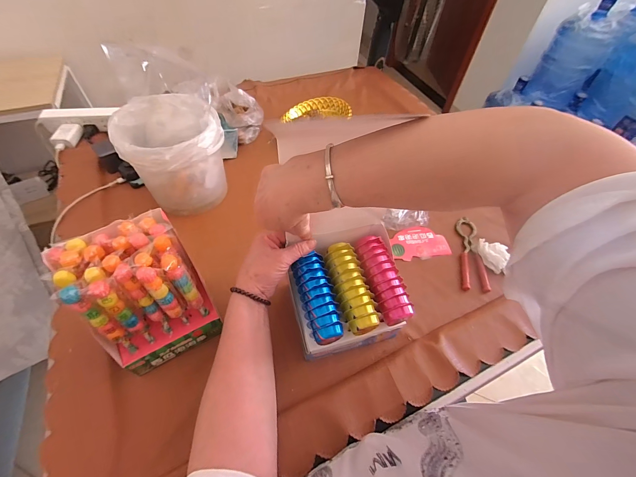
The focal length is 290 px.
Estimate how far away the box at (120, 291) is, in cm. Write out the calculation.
Edge pixels: (96, 229), (167, 361)
Physical size ≈ 19.7 cm
Size in the image = √((167 - 96)² + (361 - 229)²) = 150 px
Distance = focal length · physical size / size in the image = 290 · 19.7 / 150 = 38.1 cm
